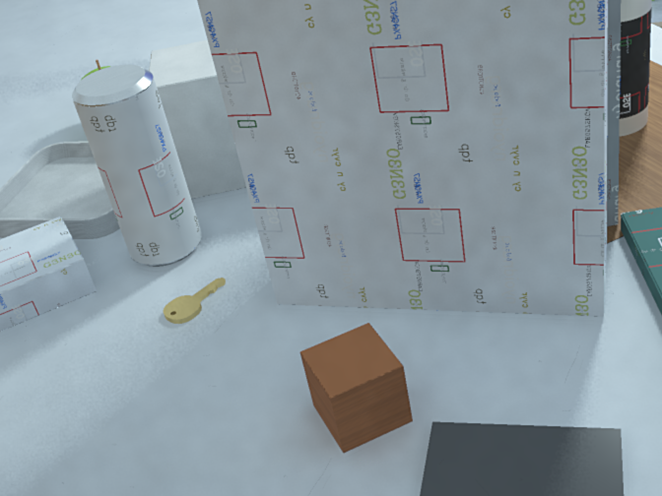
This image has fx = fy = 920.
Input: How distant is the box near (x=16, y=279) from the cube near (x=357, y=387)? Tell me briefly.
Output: Around 10.9 inches, point to point.
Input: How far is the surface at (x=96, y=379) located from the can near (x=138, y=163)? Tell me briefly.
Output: Looks like 5.5 inches.
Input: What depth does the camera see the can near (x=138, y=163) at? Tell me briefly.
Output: 23.7 inches or so.
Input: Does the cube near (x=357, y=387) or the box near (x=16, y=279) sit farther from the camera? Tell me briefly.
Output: The box, I'd say.
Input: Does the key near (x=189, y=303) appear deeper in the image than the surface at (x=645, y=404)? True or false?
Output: true
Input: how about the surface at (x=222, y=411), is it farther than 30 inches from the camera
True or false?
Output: false
